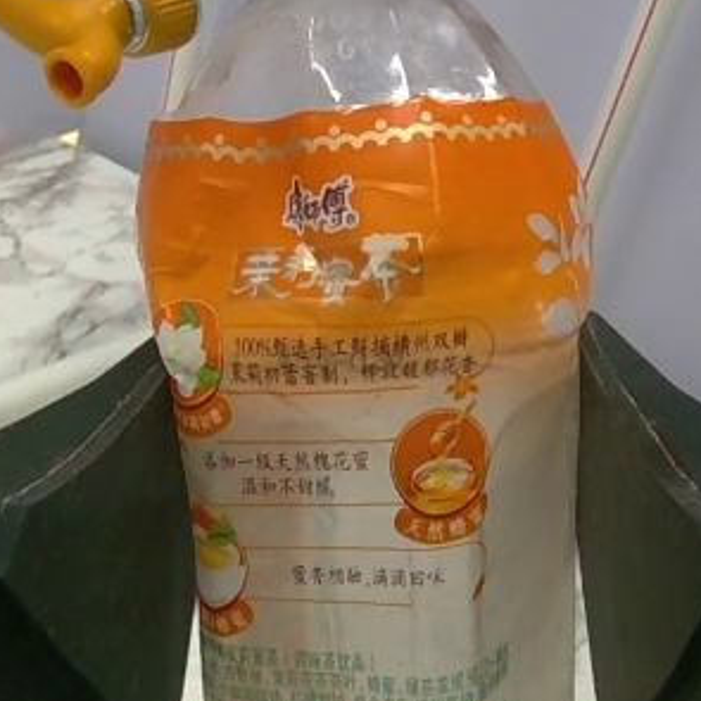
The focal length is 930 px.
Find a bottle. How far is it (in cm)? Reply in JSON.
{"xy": [362, 215], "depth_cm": 10.3}
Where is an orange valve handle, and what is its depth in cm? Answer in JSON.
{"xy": [139, 8], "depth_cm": 34.5}
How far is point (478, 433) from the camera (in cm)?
10.7
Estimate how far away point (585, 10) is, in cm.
73.8
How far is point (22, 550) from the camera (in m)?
0.07
